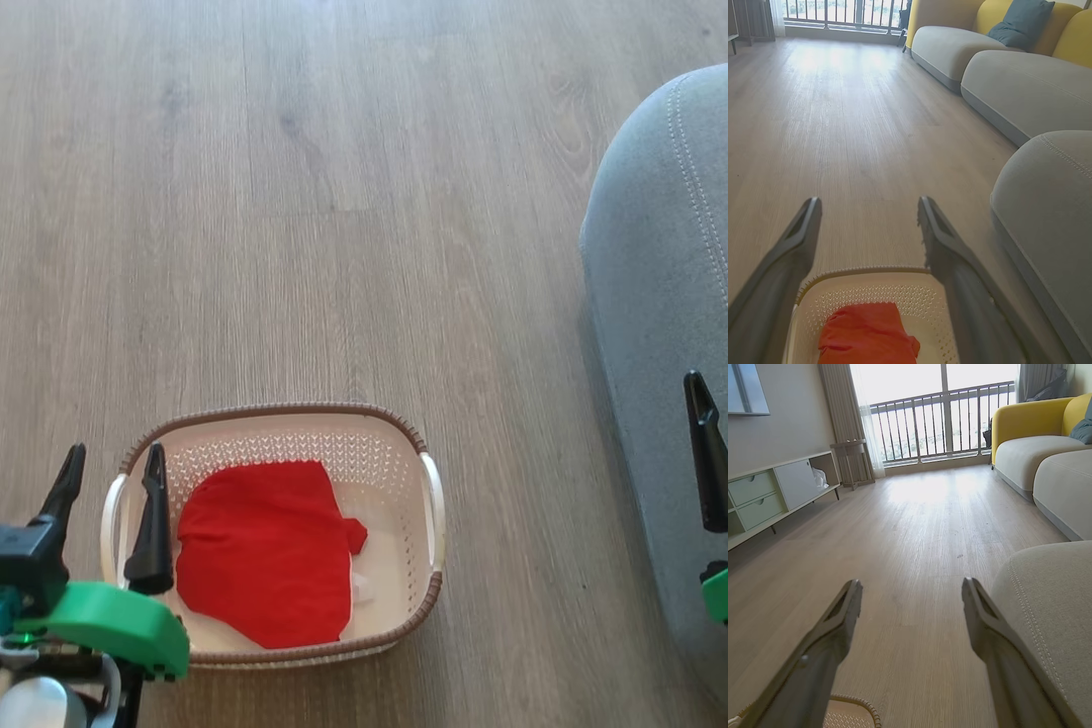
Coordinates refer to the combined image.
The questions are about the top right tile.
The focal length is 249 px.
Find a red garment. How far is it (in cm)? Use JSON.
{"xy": [868, 335], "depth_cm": 44.7}
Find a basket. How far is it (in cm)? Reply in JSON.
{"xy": [864, 275], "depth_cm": 44.4}
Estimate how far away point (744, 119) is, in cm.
114.3
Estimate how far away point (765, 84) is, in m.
1.56
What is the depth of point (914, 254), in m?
0.66
